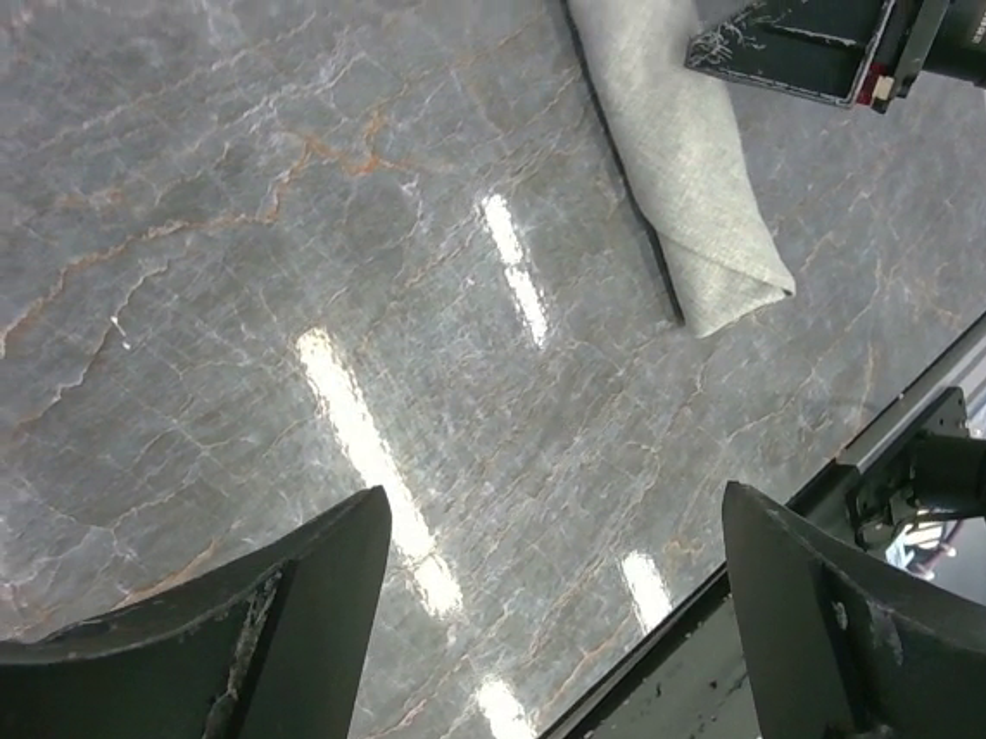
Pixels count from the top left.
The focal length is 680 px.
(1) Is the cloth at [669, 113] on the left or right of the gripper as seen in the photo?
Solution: right
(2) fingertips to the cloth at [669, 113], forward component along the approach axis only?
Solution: 10 in
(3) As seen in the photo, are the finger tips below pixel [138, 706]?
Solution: no
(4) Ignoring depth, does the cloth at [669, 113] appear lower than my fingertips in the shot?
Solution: no
